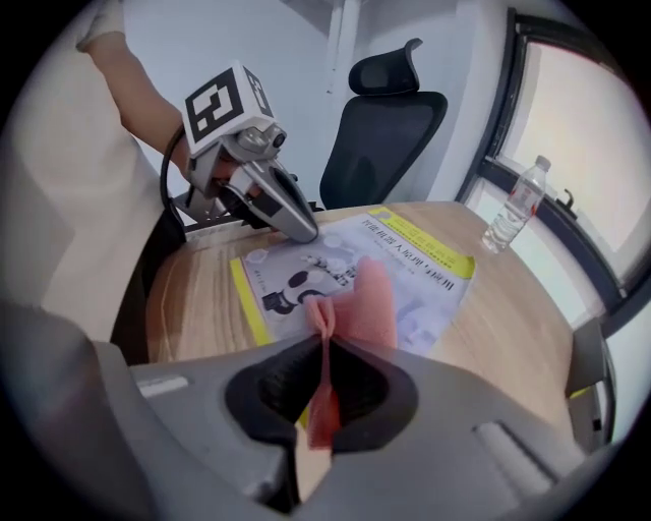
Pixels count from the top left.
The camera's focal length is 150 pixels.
Input: Could you work out the distance between the point at (319,321) and the book at (417,266) in centimetres?
Output: 13.2
Input: how far away is the book at (417,266) from the camera in this shot
(in centimetres)
Output: 17.0
Input: Distance from camera to the point at (423,140): does it exceed 10 cm? True or false?
Output: true
